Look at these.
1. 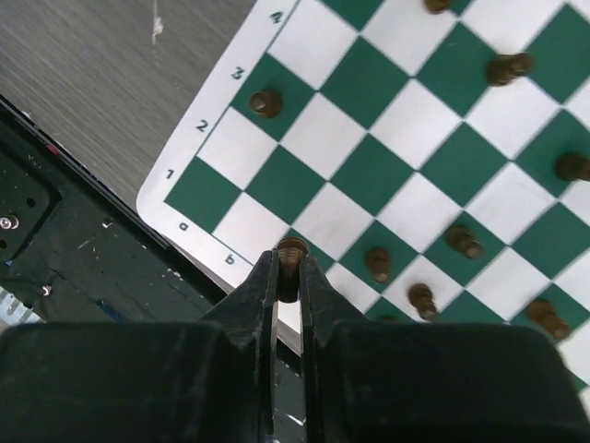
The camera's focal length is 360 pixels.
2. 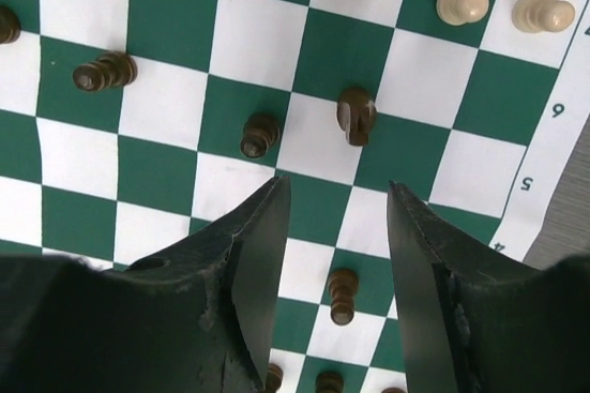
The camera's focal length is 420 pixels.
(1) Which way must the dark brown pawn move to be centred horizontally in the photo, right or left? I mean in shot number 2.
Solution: Right.
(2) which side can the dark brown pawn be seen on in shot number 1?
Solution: Right.
